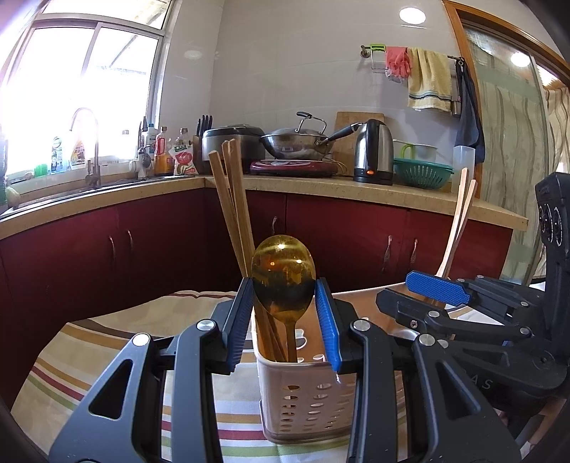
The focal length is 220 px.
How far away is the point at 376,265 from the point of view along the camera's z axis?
58.7 centimetres

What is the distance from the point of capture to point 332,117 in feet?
3.500

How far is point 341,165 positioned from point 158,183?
32.08 inches

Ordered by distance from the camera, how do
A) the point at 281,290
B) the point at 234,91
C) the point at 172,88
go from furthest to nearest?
1. the point at 234,91
2. the point at 172,88
3. the point at 281,290

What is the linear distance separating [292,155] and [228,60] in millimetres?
1149

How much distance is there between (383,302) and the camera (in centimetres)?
13.3

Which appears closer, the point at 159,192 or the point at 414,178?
the point at 159,192

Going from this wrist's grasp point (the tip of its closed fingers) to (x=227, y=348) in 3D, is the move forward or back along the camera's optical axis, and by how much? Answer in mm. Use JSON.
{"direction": "back", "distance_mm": 62}

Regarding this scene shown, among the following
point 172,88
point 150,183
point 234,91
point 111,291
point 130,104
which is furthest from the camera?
point 234,91

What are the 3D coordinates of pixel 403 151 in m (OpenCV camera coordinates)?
(0.498, -0.330, 0.783)

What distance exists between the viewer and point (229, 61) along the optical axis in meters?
1.247

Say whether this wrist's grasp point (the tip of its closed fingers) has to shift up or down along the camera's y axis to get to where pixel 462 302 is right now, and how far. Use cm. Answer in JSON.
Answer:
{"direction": "down", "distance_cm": 1.9}

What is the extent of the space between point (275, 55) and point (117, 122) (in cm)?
107.2

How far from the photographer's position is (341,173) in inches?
39.76

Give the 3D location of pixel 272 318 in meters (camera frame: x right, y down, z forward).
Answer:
(-0.008, 0.054, 0.125)

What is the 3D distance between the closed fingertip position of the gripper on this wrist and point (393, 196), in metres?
0.497

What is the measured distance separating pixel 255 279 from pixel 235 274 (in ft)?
2.568

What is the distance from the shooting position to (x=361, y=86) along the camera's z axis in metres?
0.944

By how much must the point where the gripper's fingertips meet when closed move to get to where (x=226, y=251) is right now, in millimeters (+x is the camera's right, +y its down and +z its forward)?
(-233, 54, 723)

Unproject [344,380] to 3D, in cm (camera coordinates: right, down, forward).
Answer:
(3.4, 8.6, 10.1)

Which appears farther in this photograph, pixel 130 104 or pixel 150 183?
pixel 130 104

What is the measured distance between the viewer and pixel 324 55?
97.0 cm

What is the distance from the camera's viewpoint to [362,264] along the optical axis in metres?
0.605

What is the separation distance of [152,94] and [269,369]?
1.611 m

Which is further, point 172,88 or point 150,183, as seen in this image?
point 172,88

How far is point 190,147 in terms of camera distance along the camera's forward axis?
1.026 m

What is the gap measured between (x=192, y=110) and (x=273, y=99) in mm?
592
